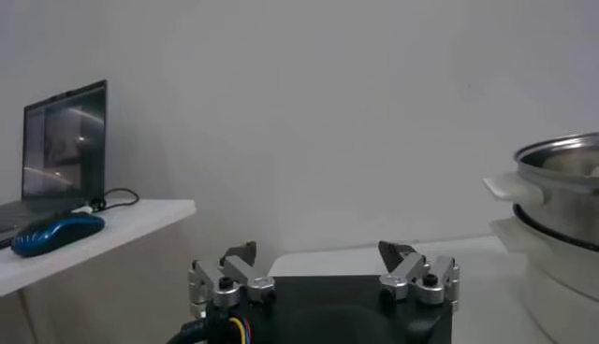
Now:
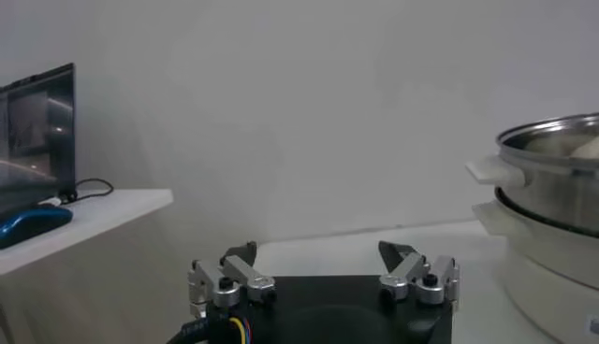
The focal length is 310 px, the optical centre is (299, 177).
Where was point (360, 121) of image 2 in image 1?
[377, 135]
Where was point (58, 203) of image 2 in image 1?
[90, 211]
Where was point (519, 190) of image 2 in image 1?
[538, 207]
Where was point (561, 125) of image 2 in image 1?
[580, 142]
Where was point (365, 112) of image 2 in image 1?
[382, 127]
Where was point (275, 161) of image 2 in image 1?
[293, 173]
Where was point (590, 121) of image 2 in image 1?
out of view
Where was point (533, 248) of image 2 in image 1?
[554, 265]
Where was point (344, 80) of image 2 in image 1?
[362, 96]
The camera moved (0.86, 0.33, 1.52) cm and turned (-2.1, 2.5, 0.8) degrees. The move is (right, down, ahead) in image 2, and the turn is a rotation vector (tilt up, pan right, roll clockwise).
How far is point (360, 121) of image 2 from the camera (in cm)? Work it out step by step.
In image 1: (377, 135)
Lens distortion: small
With the camera's turn undone = (377, 135) rotated by (2.1, -2.5, -0.8) degrees = (362, 123)
Parallax in x = 362 - 360 = 2 px, too small to triangulate
Estimated depth ≈ 65.2 cm
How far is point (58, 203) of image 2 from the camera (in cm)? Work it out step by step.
In image 1: (90, 211)
Lens distortion: small
With the camera's turn undone = (90, 211) rotated by (2.1, -2.5, -0.8) degrees = (71, 204)
Parallax in x = 71 - 58 = 13 px
Pixels from centre = 71 - 299 = -228 px
Depth = (focal length * move right - pixels from centre * move ahead) / parallax = (310 * 0.86 - (-228) * 1.52) / 13 = (266.6 - (-346.56)) / 13 = 613.16 / 13 = 47.2 cm
